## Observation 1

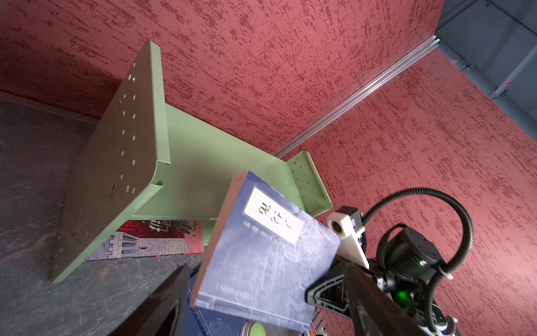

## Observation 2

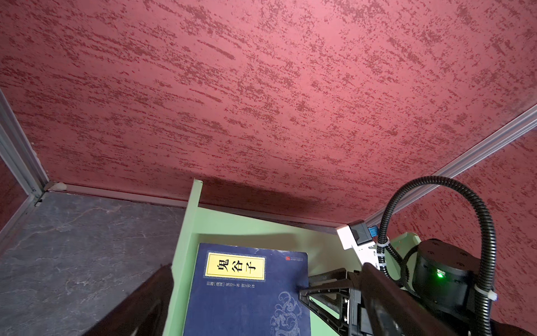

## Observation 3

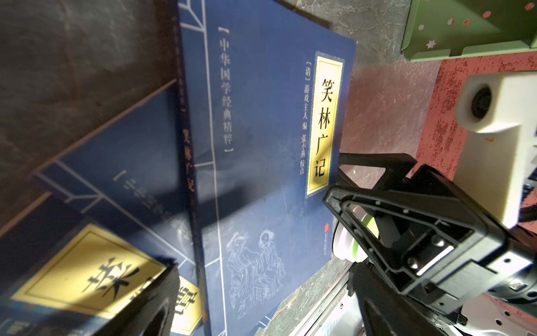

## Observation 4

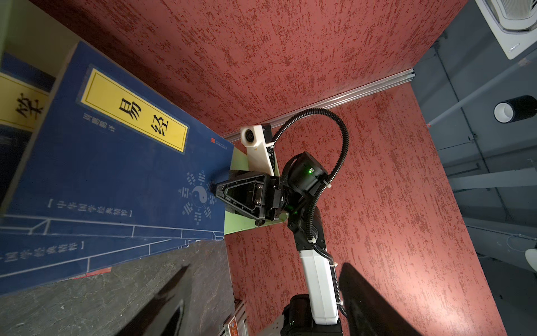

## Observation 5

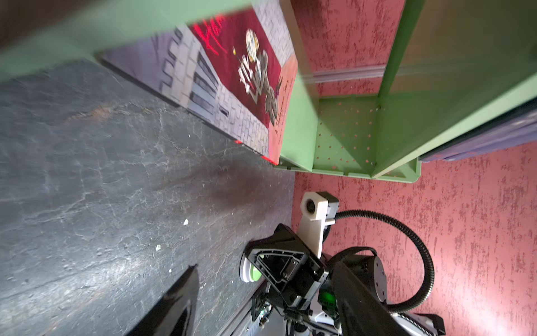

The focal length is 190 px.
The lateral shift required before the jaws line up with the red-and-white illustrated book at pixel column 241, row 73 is 2.0 cm left.
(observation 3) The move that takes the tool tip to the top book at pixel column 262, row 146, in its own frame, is 0.3 cm left, 4.8 cm up and 4.1 cm forward.
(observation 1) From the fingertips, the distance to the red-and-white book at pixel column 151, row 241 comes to 33.2 cm.
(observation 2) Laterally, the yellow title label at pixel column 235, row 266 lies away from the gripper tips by 4.8 cm left.
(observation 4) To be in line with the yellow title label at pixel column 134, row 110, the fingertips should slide 11.8 cm left.
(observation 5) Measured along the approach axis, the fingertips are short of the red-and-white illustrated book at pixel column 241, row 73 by 10.5 cm.
